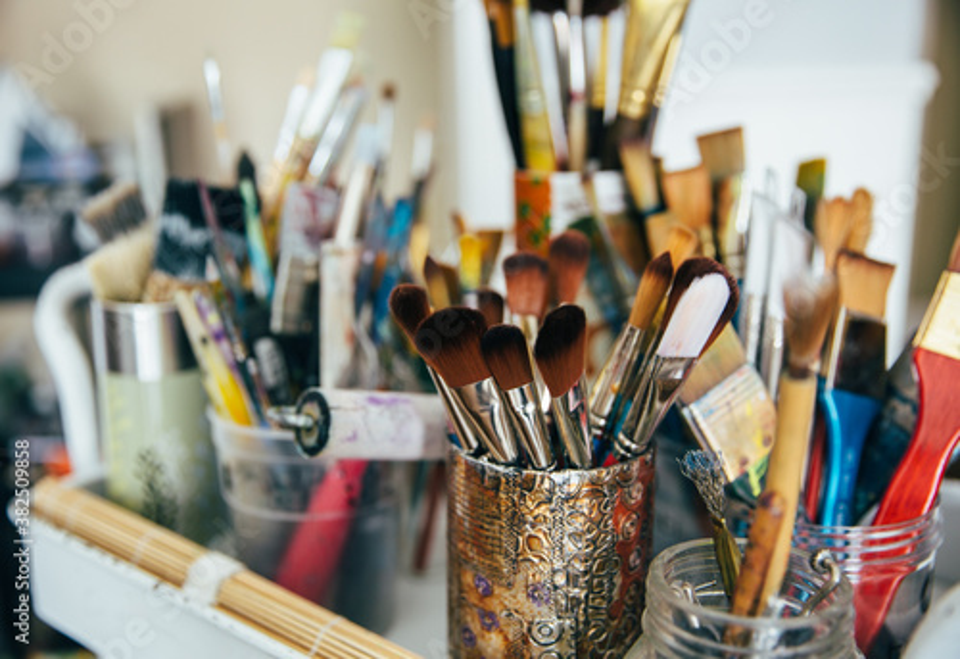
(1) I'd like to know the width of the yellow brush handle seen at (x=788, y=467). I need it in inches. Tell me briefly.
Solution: Measured across, the yellow brush handle seen at (x=788, y=467) comes to 0.5in.
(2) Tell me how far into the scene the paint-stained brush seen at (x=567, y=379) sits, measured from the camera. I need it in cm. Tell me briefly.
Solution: Seen from the camera, the paint-stained brush seen at (x=567, y=379) lies at a depth of 55.3cm.
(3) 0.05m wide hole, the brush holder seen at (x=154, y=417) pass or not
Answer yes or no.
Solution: No.
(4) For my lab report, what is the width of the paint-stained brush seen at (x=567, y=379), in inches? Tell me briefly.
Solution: The true width of the paint-stained brush seen at (x=567, y=379) is 0.7in.
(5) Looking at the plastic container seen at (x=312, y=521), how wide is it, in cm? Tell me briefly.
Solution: Edge to edge, the plastic container seen at (x=312, y=521) spans 9.4cm.
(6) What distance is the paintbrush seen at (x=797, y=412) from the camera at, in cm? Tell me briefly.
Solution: From the lens, the paintbrush seen at (x=797, y=412) is about 49.2cm away.
